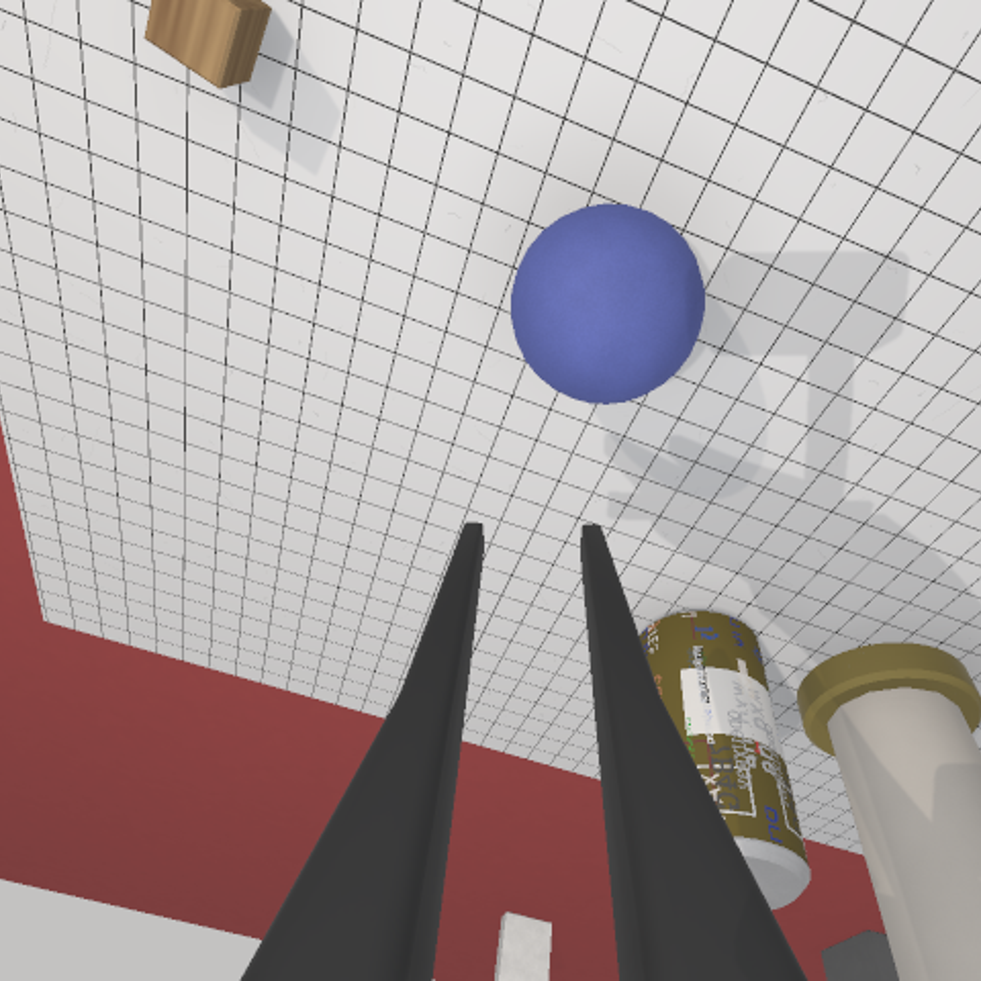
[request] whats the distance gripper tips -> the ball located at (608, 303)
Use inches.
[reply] The gap is 2.9 inches.
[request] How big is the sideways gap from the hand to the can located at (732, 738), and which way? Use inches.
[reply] It comes to 3.4 inches to the right.
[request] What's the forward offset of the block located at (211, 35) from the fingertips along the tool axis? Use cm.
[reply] About 9.3 centimeters along the axis.
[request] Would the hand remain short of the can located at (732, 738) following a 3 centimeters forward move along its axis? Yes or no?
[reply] yes
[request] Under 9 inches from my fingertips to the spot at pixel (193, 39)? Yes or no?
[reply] yes
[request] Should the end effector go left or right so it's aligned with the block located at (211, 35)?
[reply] Left, no doubt.
